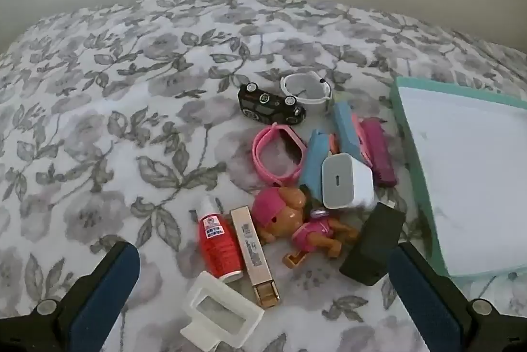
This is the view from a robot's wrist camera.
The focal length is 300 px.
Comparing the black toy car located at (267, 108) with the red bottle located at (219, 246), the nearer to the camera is the red bottle.
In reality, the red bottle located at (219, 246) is 28mm wide.
